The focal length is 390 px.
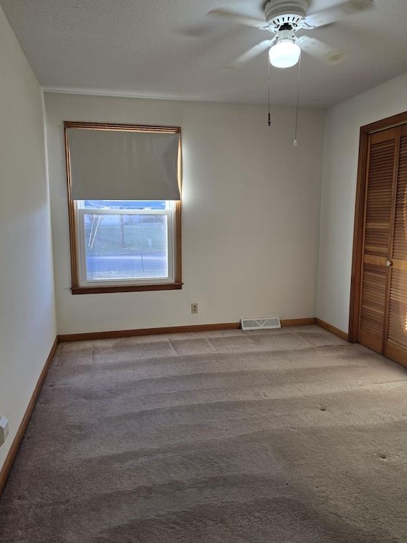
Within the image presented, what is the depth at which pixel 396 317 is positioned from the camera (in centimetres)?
353

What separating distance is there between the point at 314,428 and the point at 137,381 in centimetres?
143

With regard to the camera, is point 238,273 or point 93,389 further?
point 238,273

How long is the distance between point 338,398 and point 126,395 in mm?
1570

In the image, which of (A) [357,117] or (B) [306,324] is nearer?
(A) [357,117]

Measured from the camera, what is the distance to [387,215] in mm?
3598

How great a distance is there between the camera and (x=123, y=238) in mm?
4209

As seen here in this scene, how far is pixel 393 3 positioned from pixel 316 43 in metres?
0.60

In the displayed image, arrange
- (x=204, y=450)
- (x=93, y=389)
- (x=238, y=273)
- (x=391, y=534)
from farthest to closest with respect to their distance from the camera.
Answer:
1. (x=238, y=273)
2. (x=93, y=389)
3. (x=204, y=450)
4. (x=391, y=534)

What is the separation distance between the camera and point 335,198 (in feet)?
14.2

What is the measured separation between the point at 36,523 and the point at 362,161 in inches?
150

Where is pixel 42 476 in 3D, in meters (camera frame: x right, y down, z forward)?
(-0.83, 1.05, 2.04)

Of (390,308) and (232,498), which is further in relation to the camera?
(390,308)

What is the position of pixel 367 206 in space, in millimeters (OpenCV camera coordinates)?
(1615, -640, 3872)

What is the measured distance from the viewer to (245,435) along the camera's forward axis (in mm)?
2396

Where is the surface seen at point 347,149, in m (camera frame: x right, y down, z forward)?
(1.50, -1.27, 4.08)

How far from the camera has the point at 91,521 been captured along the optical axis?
5.71ft

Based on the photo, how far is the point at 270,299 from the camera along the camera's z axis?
466cm

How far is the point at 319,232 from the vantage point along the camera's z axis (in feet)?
15.3

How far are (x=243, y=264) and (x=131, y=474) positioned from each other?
2.84m

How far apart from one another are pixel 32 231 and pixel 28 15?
1.39m

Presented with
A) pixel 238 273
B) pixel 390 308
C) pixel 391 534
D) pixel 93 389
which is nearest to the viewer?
pixel 391 534

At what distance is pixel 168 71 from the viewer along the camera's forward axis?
3.25 m
